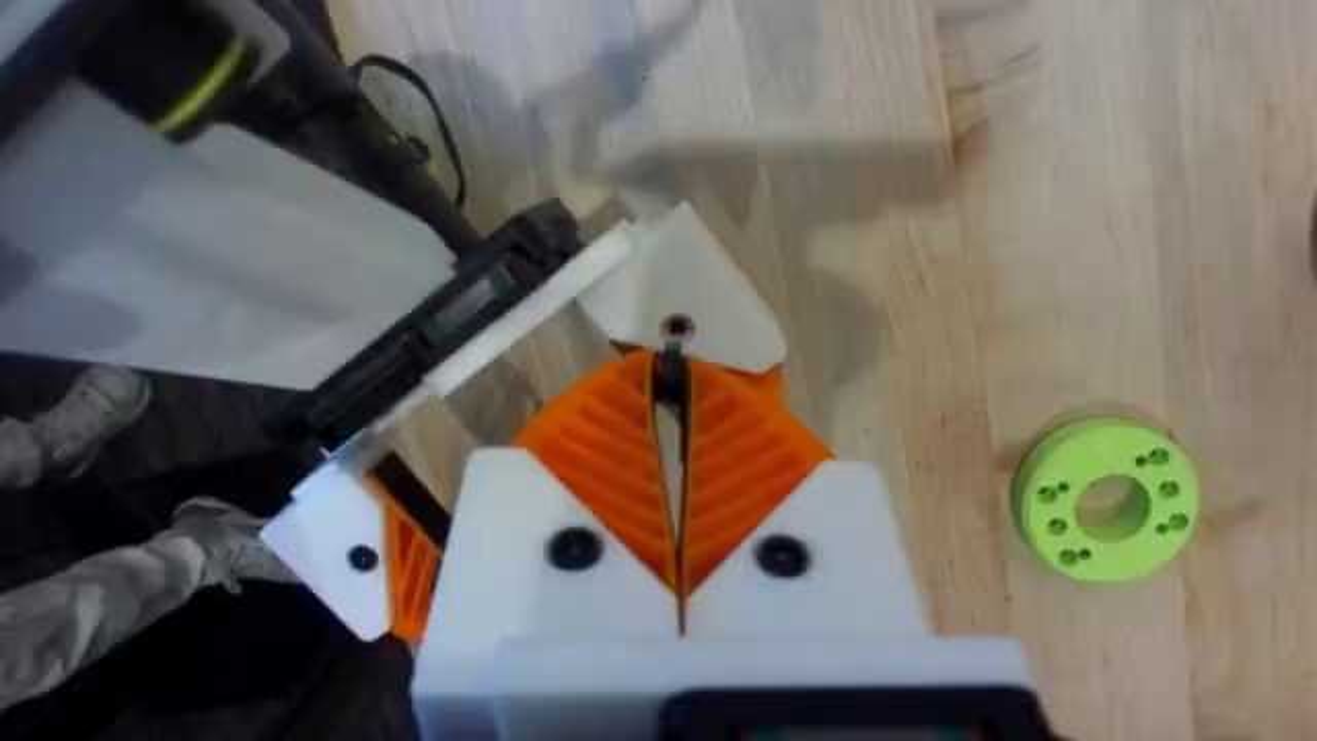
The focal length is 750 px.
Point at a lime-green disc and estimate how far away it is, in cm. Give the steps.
Pixel: (1118, 548)
Endpoints: (1013, 500), (1198, 500)
Span in pixels = 1198 - 1013 = 185 px
Real span ≈ 9.0 cm
Distance = focal length × real span / span in pixels = 750 × 9.0 / 185 = 36.5 cm
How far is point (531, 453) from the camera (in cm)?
16.2
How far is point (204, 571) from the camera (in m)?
1.302
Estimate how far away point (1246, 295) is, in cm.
37.7
